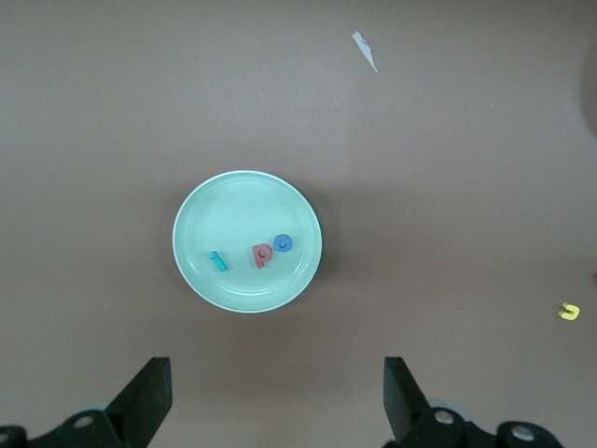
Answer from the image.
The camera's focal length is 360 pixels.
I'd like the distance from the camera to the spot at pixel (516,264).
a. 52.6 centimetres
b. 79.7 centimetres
a
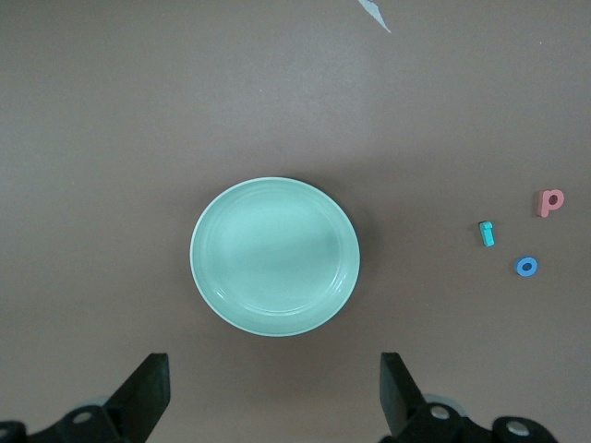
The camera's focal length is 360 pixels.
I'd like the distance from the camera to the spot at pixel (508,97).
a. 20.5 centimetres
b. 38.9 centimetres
b
